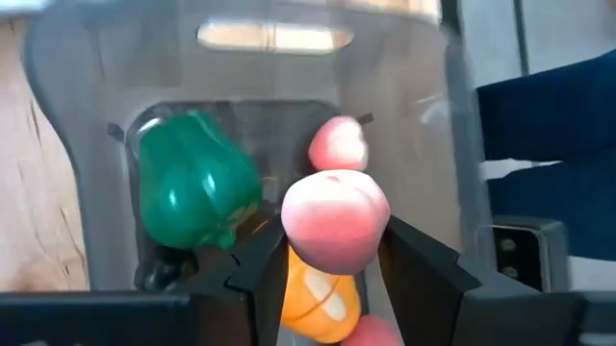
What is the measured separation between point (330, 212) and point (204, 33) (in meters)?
0.135

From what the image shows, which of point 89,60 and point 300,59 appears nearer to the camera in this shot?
point 89,60

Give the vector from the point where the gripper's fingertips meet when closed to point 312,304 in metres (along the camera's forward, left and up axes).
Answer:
(0.031, 0.009, -0.039)

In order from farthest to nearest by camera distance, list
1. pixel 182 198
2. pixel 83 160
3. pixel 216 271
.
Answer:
1. pixel 83 160
2. pixel 182 198
3. pixel 216 271

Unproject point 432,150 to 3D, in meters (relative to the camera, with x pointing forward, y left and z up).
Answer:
(0.224, -0.088, 0.018)

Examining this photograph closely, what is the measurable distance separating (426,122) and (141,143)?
0.182 meters

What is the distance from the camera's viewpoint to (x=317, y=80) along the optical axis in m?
0.189

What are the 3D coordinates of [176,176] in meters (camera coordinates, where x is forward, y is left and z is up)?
(0.114, 0.049, 0.000)

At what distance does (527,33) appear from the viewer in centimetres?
170.3

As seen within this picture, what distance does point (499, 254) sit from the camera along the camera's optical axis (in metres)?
0.204

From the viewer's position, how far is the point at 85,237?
140mm

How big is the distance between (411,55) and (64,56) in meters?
0.204

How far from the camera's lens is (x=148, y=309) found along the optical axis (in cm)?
3.5

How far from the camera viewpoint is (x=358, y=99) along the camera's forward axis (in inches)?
7.84

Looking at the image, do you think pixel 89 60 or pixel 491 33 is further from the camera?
pixel 491 33

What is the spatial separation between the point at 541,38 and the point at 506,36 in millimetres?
342

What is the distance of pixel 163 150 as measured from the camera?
0.390 ft

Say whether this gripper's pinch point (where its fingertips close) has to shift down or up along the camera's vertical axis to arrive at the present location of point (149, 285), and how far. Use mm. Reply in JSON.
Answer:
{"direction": "down", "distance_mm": 27}

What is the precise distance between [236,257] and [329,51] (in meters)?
0.159

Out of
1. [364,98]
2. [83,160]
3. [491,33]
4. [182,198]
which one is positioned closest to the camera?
[182,198]

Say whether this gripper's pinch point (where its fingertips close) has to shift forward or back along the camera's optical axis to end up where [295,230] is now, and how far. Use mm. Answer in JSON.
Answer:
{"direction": "back", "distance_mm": 24}

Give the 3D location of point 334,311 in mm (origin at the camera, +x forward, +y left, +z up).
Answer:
(146, -11, -64)

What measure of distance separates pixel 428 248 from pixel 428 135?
0.163m

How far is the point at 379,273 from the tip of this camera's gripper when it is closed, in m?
0.103

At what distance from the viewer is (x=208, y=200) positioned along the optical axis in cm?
11.7

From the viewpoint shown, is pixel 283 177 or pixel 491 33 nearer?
pixel 283 177

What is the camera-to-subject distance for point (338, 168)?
160 millimetres
